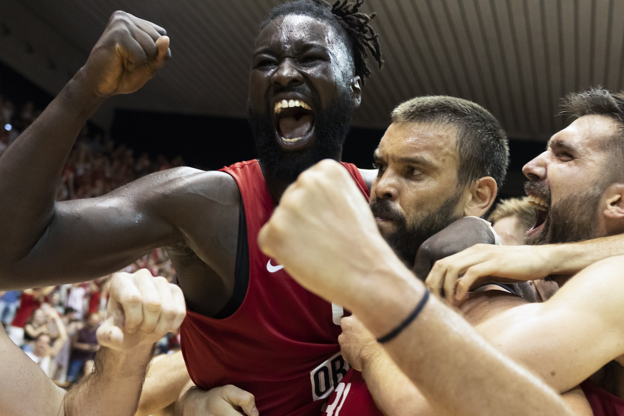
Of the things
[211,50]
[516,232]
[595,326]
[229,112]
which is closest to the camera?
[595,326]

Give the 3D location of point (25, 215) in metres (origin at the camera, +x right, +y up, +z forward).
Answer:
(-0.78, -0.02, 2.25)

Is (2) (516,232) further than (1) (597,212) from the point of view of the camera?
Yes

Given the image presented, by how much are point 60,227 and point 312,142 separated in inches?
32.9

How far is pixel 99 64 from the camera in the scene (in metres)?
2.21

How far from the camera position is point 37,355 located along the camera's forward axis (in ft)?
28.0

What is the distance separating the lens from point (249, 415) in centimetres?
248

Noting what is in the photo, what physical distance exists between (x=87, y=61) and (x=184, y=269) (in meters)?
0.76

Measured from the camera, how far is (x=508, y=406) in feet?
4.54

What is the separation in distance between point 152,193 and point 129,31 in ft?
1.77

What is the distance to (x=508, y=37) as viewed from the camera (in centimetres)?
1185

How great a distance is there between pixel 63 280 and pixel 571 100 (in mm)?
1614

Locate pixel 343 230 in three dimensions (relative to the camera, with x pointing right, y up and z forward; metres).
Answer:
(0.05, -0.04, 1.35)

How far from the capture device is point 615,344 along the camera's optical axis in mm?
1756

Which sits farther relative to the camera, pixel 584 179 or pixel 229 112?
pixel 229 112

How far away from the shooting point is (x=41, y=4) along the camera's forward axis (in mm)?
14470

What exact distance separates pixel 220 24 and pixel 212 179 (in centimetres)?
1084

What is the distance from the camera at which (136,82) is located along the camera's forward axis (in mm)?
2294

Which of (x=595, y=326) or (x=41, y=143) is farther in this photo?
(x=41, y=143)

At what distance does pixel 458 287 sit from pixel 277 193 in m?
0.92

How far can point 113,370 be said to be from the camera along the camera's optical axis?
7.18 ft

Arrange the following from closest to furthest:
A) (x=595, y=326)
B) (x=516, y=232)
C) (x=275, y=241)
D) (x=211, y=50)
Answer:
1. (x=275, y=241)
2. (x=595, y=326)
3. (x=516, y=232)
4. (x=211, y=50)

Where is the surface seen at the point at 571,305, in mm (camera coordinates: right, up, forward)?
(554, -208, 1757)
